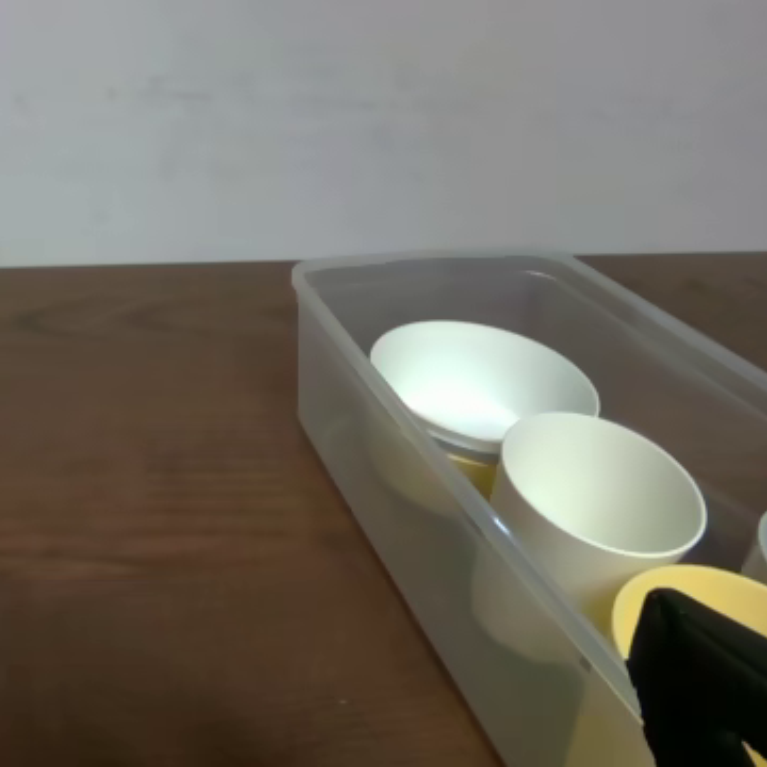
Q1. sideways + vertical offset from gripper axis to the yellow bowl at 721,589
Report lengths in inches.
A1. Right by 5.4 in / down by 3.2 in.

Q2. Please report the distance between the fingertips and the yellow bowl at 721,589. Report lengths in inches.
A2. 7.3 in.

